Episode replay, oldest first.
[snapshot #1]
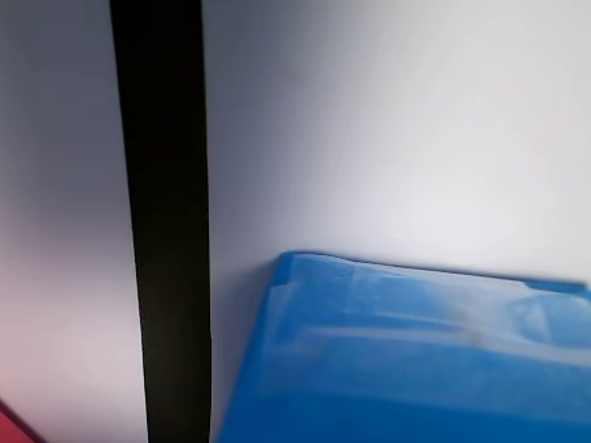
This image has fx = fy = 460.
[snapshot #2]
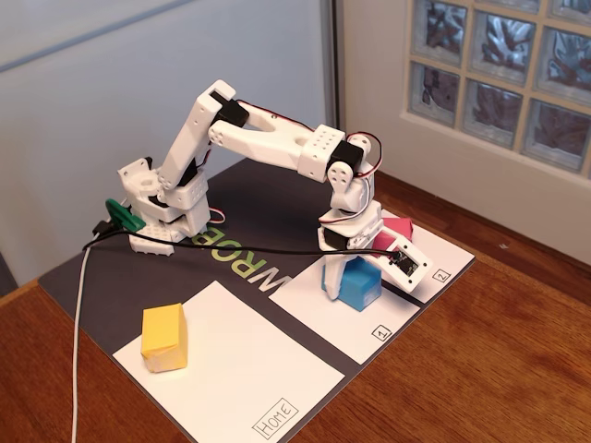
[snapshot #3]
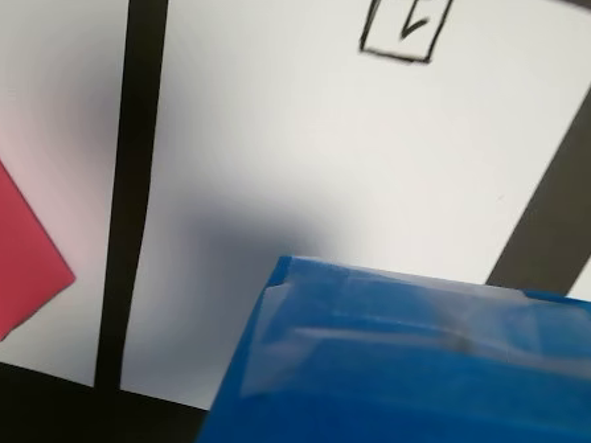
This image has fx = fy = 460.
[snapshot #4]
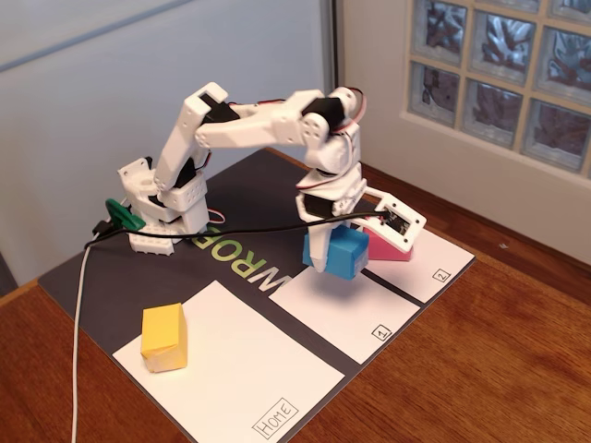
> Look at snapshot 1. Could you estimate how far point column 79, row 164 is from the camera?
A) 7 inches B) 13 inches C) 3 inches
C) 3 inches
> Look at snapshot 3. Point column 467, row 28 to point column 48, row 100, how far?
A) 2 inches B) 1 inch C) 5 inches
C) 5 inches
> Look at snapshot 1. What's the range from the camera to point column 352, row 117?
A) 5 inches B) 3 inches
B) 3 inches
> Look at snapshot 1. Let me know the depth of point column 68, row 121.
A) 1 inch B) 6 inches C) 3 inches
C) 3 inches
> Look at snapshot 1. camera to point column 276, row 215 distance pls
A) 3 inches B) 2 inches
A) 3 inches
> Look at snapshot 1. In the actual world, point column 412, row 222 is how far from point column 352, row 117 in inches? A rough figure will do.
1 inch
